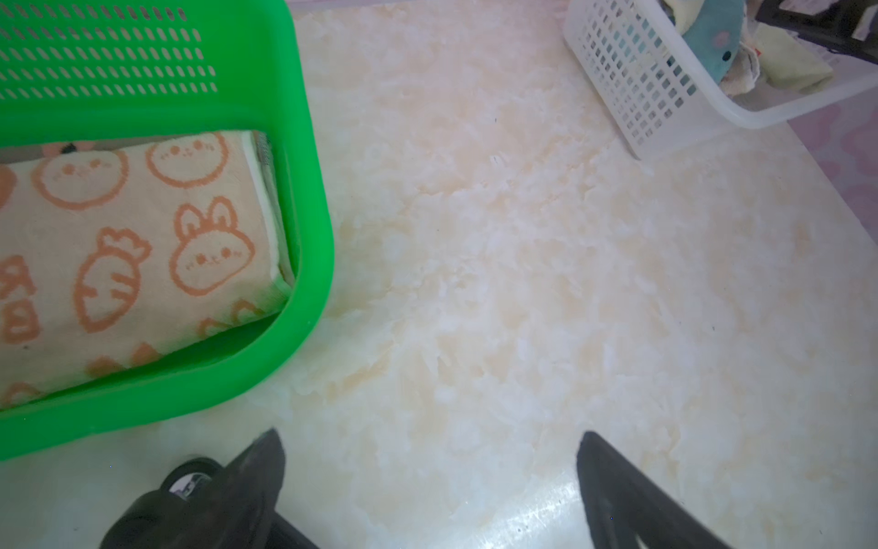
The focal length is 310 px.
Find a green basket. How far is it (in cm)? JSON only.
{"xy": [193, 65], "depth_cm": 23.7}
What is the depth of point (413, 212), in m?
0.281
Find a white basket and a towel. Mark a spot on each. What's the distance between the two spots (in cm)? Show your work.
White basket: at (669, 105), depth: about 28.8 cm
Towel: at (144, 260), depth: about 19.3 cm
Difference in the image plane: about 42.9 cm
Depth difference = 28.8 - 19.3 = 9.5 cm
Distance = sqrt(difference in the image plane^2 + depth difference^2) = sqrt(42.9^2 + 9.5^2) = 43.9 cm
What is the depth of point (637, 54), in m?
0.299
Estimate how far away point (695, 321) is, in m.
0.307
